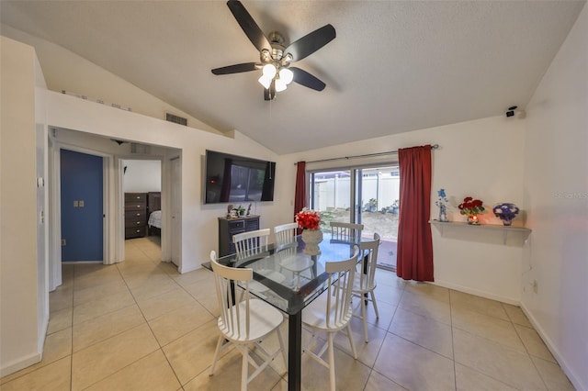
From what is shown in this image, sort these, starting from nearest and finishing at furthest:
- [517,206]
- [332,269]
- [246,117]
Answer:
[332,269], [517,206], [246,117]

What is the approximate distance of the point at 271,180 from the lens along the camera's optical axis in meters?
4.32

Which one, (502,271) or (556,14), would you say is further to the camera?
(502,271)

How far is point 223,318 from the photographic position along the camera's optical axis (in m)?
1.26

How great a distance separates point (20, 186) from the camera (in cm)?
143

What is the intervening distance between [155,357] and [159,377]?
22 centimetres

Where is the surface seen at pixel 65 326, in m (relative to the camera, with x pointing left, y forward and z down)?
(2.21, 1.87, 1.27)

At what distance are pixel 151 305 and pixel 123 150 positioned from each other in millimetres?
2787

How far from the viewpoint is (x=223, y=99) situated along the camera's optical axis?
2.88m

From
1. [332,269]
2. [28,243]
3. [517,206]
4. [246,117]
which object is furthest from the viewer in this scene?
[246,117]

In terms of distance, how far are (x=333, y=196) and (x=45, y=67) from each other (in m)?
4.50

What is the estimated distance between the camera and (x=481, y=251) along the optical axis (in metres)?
2.49

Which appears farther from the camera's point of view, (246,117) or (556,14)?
(246,117)

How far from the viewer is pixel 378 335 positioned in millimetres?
1792

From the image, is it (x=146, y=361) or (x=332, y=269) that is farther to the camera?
(x=146, y=361)

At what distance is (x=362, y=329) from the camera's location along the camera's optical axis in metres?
1.87

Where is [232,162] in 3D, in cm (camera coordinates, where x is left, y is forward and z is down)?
(112, 351, -60)

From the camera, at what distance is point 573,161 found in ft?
4.66

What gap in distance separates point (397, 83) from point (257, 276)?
247 centimetres

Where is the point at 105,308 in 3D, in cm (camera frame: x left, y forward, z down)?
(212, 216, 127)

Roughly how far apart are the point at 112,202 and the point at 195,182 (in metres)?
1.56

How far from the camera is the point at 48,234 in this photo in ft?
6.84

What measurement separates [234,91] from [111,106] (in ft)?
5.08
